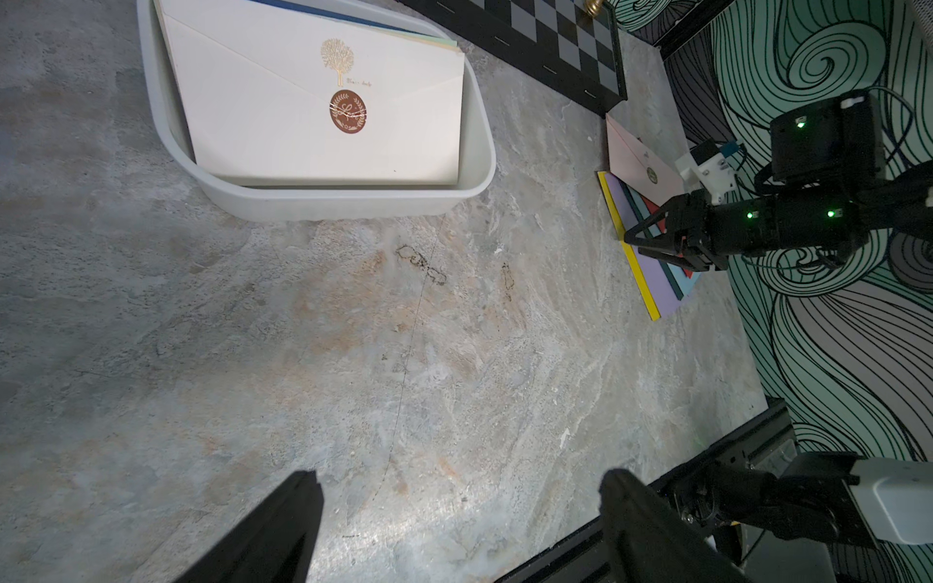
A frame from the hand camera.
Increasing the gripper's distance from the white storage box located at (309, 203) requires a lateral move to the right.
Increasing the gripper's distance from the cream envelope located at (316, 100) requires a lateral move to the right.
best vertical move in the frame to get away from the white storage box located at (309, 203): down
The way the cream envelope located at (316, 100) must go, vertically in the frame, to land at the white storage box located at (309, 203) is down.
